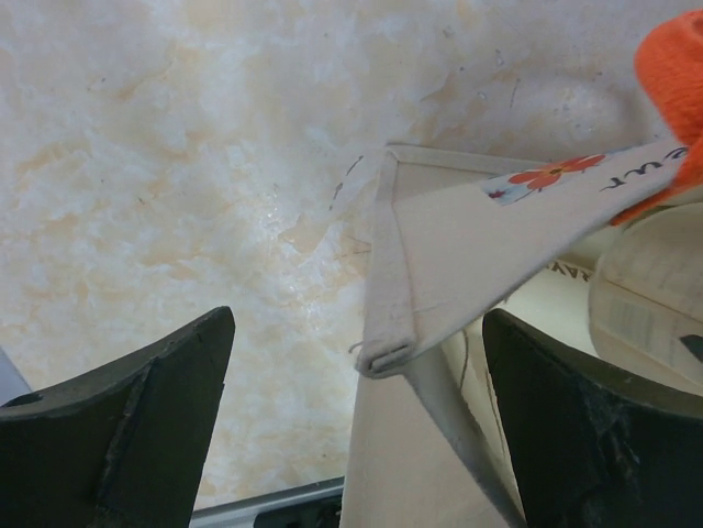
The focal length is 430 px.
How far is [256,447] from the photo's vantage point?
42.5 cm

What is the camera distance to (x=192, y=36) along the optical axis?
0.300 metres

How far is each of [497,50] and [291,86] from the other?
0.143 metres

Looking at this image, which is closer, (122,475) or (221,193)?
(122,475)

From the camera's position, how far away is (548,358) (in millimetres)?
99

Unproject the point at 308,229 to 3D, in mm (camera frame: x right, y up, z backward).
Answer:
(-39, 28, -341)

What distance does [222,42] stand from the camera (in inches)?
11.80

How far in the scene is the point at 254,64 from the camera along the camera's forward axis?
0.993 ft

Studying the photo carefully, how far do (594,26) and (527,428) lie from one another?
27.8 centimetres

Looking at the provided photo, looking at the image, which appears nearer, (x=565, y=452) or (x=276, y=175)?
(x=565, y=452)

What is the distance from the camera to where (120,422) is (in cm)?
8.1

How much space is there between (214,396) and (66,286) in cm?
32.9

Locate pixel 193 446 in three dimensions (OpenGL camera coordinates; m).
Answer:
(-0.044, -0.049, -0.116)

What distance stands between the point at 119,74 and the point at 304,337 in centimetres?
25.0

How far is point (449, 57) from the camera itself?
0.949 ft

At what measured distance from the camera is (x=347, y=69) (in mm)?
298

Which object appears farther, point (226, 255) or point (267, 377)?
point (267, 377)
